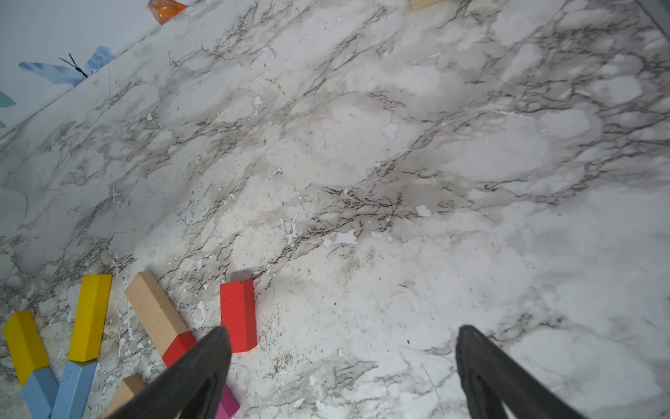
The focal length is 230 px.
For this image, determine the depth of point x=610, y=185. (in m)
about 0.175 meters
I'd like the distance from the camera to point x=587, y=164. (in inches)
about 7.1 inches
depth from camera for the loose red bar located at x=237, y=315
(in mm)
about 224 millimeters
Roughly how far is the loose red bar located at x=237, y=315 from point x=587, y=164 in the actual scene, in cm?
about 31.8 centimeters
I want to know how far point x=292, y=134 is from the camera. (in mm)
about 261 millimeters
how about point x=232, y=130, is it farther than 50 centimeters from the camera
no
